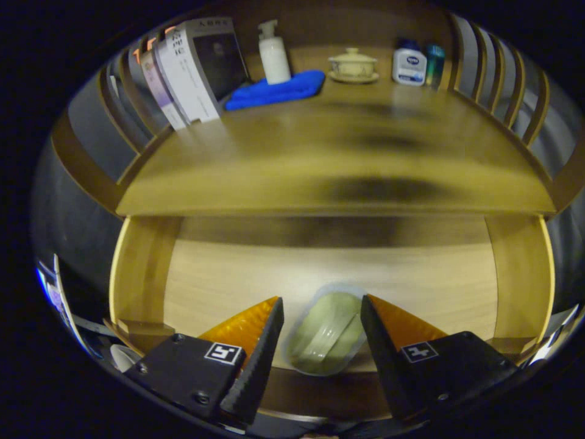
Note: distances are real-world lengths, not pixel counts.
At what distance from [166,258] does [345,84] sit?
44.1 centimetres

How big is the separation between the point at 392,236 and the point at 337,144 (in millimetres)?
137

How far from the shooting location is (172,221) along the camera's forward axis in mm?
280

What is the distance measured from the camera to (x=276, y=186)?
0.139 m

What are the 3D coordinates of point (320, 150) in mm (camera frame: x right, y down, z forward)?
(22, -65, 151)

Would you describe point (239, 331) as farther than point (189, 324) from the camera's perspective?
No

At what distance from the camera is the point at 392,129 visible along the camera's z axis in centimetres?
15.4

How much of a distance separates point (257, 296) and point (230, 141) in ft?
0.660

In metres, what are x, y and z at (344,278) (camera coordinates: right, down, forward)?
(0.055, 0.073, 0.199)

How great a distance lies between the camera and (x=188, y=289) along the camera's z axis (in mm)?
239

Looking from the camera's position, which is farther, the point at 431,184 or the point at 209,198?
the point at 209,198

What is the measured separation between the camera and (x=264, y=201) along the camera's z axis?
13.5 cm

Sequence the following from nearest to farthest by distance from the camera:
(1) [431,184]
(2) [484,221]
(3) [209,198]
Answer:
(1) [431,184]
(3) [209,198]
(2) [484,221]

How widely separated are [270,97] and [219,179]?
0.170 metres

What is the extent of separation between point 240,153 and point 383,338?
7.78 inches

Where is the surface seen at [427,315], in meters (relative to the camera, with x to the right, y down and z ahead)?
(0.140, 0.121, 0.148)

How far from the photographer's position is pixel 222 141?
0.645ft

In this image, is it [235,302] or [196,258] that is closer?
[235,302]

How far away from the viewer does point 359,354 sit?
15.1 cm

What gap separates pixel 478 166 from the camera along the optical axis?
0.365ft

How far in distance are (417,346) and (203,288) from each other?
0.258 m

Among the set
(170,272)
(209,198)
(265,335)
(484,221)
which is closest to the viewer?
(265,335)

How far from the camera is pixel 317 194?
5.04 inches
